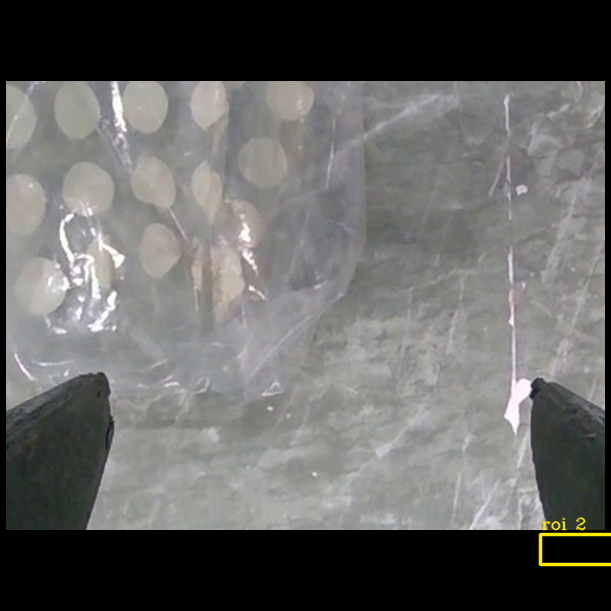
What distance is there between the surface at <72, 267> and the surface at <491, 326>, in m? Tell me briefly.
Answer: approx 0.245 metres
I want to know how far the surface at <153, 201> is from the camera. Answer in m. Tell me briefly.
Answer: Estimated at 0.412 metres.
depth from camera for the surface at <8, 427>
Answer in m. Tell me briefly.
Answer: The camera is 0.115 metres from the surface at <8, 427>.
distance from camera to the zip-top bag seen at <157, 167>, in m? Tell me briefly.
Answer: Estimated at 0.414 metres.
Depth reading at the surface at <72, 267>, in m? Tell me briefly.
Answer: Approximately 0.400 metres.
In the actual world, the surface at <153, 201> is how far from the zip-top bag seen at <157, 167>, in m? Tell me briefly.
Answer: Roughly 0.019 metres.
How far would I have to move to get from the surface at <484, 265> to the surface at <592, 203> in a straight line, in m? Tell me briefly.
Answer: They're about 0.090 metres apart.
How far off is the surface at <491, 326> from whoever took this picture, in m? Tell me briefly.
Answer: It's roughly 0.441 metres from the lens.
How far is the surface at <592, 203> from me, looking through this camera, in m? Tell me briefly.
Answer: The depth is 0.465 metres.
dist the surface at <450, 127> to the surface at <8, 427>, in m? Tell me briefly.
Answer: Roughly 0.386 metres.
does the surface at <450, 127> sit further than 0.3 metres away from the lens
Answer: yes
